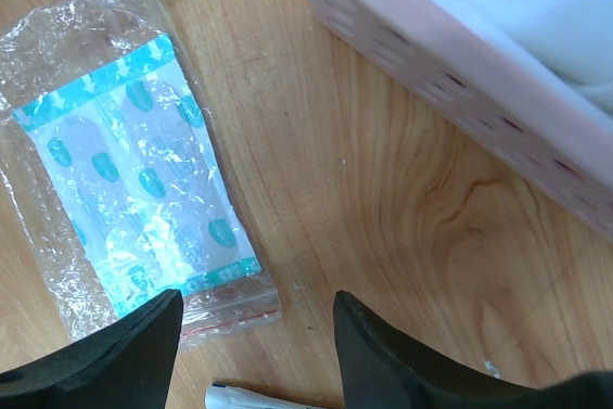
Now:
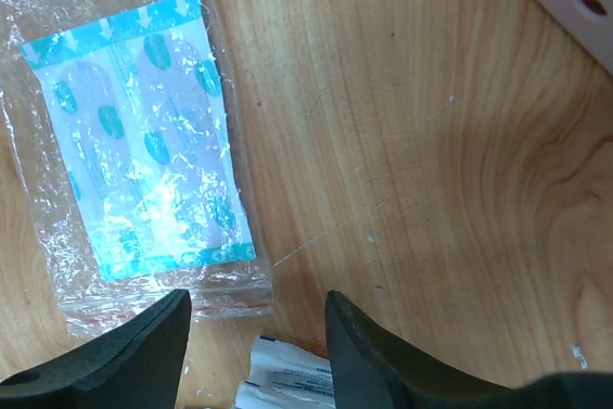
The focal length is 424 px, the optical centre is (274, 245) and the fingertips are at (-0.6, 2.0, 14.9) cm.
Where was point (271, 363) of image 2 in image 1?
[225, 408]
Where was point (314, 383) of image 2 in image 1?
out of view
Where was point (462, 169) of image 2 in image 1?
[364, 220]
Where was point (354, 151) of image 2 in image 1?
[269, 213]
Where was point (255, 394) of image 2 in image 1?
out of view
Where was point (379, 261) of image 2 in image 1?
[306, 306]
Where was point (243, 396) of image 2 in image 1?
out of view
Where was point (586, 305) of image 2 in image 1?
[488, 323]
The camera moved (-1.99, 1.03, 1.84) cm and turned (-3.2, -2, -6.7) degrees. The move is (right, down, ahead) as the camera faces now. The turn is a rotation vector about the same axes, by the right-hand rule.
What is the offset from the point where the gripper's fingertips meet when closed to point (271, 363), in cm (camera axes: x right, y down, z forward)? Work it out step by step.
In image 1: (225, 408)
Lens distortion: small
Without the rotation = (225, 408) rotated by (3.2, 2, 6.7) degrees = (224, 375)
Parallax in x = 224 - 271 = -47 px
Pixels from centre = 224 - 274 = -50 px
Depth = (focal length * move right - pixels from centre * move ahead) / parallax = (424 * (-1.99) - (-50) * 1.84) / (-47) = (-843.76 - (-92)) / (-47) = -751.76 / (-47) = 16.0 cm
Right of the camera = (x - centre x) * depth / focal length = (271 - 274) * 16.0 / 424 = -0.1 cm
Down from the camera = (y - centre y) * depth / focal length = (363 - 245) * 16.0 / 424 = 4.5 cm
From the fingertips = (right, down, depth) - fingertips = (-0.1, 4.5, 16.0) - (-0.6, 2.0, 14.9) = (0.5, 2.5, 1.1) cm
Between the fingers? no
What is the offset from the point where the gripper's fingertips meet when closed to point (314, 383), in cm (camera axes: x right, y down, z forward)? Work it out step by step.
In image 1: out of view, so can't triangulate
Depth ~ 15.4 cm
Right of the camera = (x - centre x) * depth / focal length = (314 - 274) * 15.4 / 424 = 1.5 cm
Down from the camera = (y - centre y) * depth / focal length = (383 - 245) * 15.4 / 424 = 5.0 cm
From the fingertips = (right, down, depth) - fingertips = (1.5, 5.0, 15.4) - (-0.6, 2.0, 14.9) = (2.1, 3.0, 0.5) cm
Between the fingers? no
